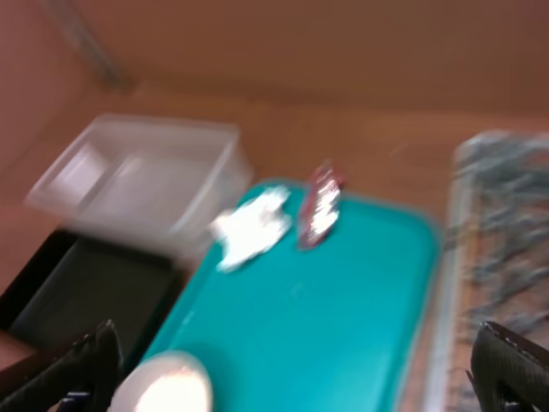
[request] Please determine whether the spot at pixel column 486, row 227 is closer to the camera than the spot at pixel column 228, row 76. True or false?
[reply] True
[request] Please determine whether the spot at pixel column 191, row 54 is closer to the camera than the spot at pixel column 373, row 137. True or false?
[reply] False
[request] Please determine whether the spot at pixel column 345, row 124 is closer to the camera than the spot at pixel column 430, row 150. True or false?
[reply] False
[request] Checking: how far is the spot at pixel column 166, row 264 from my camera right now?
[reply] Somewhere near 579 mm.
